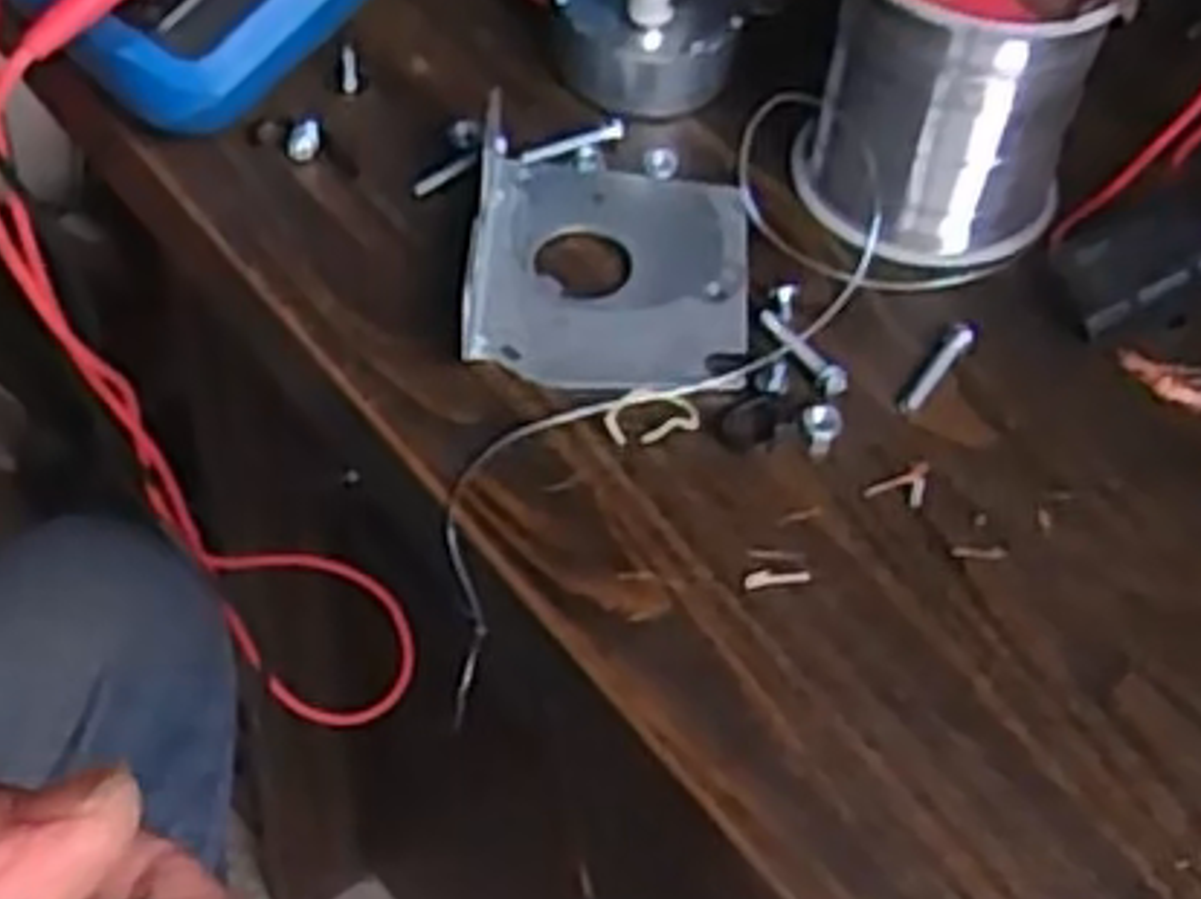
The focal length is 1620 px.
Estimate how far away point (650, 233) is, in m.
0.358
